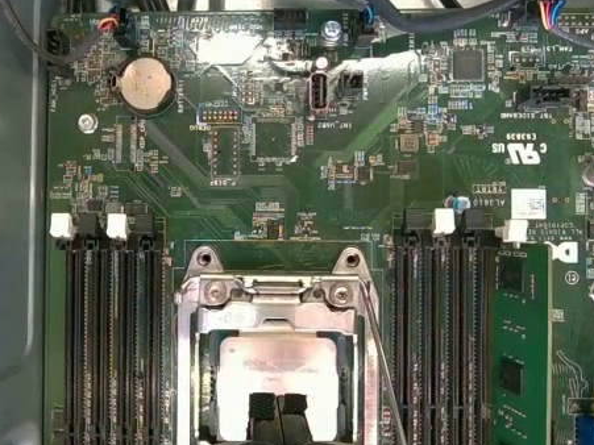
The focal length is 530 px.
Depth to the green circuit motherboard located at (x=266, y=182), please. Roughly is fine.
About 8 inches.

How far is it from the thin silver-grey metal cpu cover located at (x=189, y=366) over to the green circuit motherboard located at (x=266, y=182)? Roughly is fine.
About 3 inches.

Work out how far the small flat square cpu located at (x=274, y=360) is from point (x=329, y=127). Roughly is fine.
About 4 inches.

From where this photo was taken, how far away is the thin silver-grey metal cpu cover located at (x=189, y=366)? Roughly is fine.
About 8 inches.

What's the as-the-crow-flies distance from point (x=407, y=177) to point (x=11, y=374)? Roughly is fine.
About 6 inches.

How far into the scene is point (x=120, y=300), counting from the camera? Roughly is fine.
About 8 inches.

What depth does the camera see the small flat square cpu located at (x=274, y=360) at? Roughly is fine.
About 8 inches.

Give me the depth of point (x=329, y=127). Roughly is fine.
About 8 inches.

